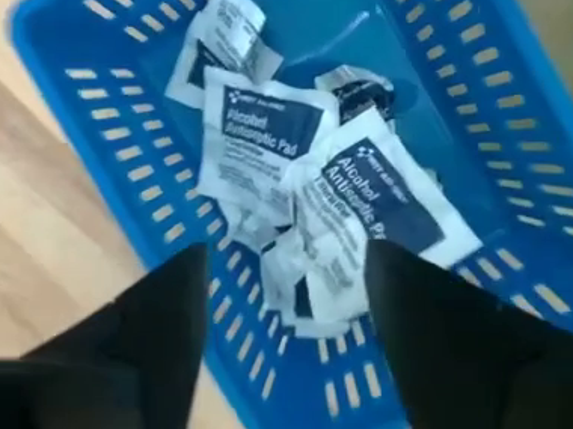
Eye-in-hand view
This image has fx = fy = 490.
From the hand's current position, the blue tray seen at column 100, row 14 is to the left.
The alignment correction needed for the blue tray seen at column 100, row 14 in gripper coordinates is 0.051 m to the left and 0.050 m up.
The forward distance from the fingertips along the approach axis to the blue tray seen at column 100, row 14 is 0.054 m.
